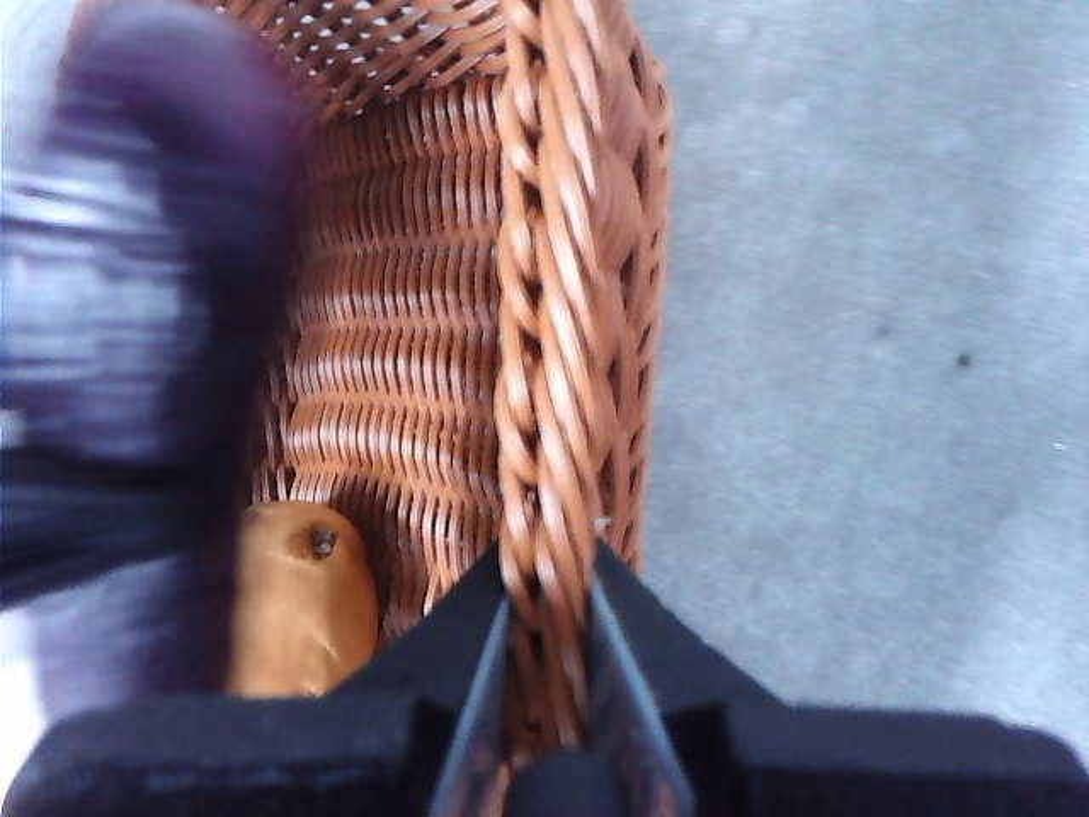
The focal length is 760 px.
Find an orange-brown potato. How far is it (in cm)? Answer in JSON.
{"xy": [305, 594], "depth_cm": 19.5}
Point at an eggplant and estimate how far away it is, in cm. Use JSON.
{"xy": [155, 256], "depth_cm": 19.6}
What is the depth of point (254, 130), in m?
0.212
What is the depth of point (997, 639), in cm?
21.8
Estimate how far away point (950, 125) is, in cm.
24.3
